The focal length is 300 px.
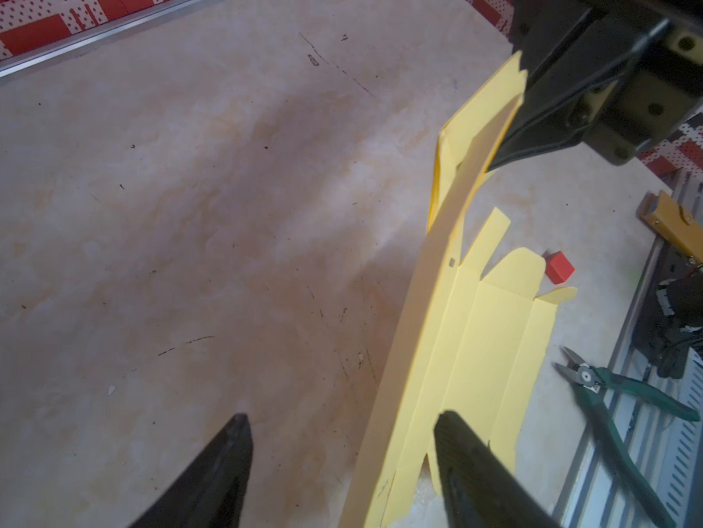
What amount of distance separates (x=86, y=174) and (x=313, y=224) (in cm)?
23.8

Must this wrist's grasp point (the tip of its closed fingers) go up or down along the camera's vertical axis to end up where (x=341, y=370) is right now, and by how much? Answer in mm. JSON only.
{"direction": "down", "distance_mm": 51}

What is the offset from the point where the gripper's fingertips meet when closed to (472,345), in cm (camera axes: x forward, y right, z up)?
(15.7, 10.4, -1.4)

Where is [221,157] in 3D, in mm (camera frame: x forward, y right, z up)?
(341, -152, 117)

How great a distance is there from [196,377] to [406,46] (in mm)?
539

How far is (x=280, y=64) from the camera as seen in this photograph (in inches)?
16.10

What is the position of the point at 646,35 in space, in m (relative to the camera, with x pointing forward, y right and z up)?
(0.124, 0.121, 0.088)

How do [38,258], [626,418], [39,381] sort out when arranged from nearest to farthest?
[39,381] < [38,258] < [626,418]

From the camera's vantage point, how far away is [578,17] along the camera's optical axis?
136mm

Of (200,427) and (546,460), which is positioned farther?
(546,460)

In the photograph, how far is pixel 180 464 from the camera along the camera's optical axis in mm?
244

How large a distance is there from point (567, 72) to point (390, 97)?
343 mm

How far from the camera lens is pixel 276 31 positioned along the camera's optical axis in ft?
1.398

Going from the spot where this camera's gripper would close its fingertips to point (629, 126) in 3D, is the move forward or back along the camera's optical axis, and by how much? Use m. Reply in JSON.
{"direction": "forward", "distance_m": 0.065}

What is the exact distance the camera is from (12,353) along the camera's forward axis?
0.237 meters

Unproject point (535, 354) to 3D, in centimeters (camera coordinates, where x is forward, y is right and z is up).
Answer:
(30.5, 18.5, -8.6)

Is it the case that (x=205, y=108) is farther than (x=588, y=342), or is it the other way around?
(x=588, y=342)

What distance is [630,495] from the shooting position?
33.4 cm

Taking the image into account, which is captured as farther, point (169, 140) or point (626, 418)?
point (626, 418)

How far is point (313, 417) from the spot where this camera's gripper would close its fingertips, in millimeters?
206

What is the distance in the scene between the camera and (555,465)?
32.6 cm

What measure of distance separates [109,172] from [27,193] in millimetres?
70

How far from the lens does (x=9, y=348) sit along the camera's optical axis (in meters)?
0.238

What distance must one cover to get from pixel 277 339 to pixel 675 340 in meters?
0.505

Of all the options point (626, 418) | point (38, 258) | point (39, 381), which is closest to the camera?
point (39, 381)

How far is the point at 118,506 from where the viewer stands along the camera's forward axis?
8.89 inches

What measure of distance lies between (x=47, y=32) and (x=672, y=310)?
871 mm
